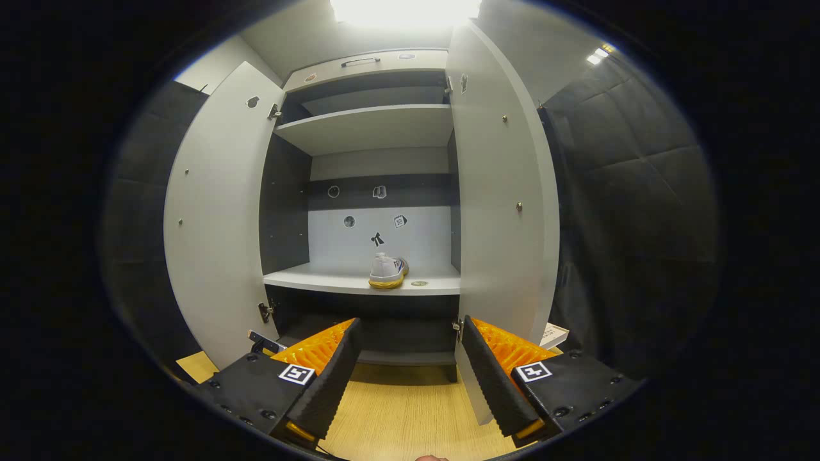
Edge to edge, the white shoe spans 66 mm.
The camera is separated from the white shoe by 383 mm.
